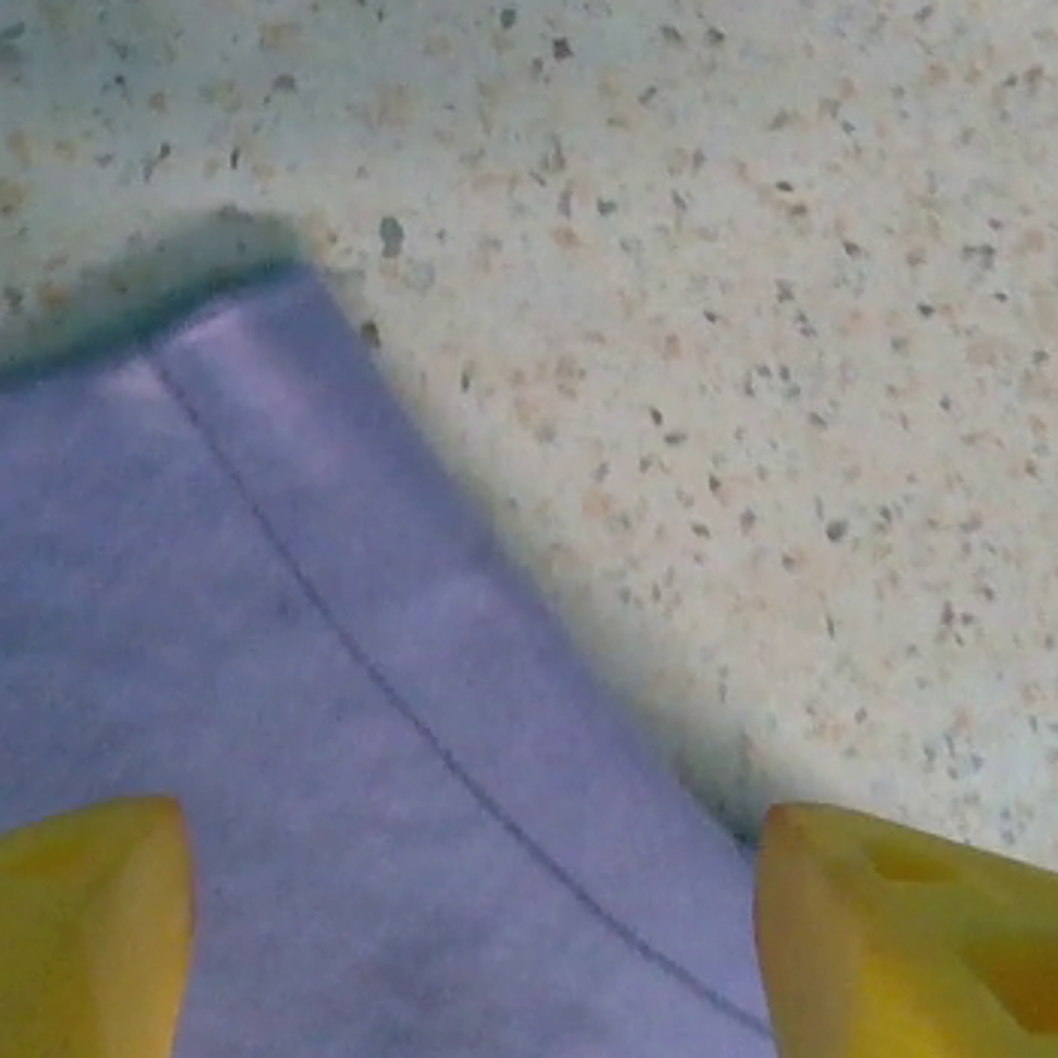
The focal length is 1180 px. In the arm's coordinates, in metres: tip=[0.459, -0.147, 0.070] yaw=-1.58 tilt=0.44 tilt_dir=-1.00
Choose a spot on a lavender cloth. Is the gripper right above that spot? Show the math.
Lavender cloth: at (183, 568)
Going straight down, the gripper lands at: (303, 610)
Error right in the picture ≈ -0.014 m
Error up in the picture ≈ 0.007 m
Picture right, in the arm's axes = (cos(yaw), sin(yaw)) = (cos(-1.58), sin(-1.58)) = (-0.009, -1.000)
Picture up, in the arm's axes = (-sin(yaw), cos(yaw)) = (1.000, -0.009)
Move = error right * picture right + error up * picture up = -0.014 * (-0.009, -1.000) + 0.007 * (1.000, -0.009) = (0.007, 0.014) m
Target = tip + move = (0.459, -0.147) + (0.007, 0.014) = (0.466, -0.133) m
Length of the move = sqrt(0.007^2 + 0.014^2) = 0.016 m
Lined up (within 0.02 m)? 0.016 < 0.02, so yes
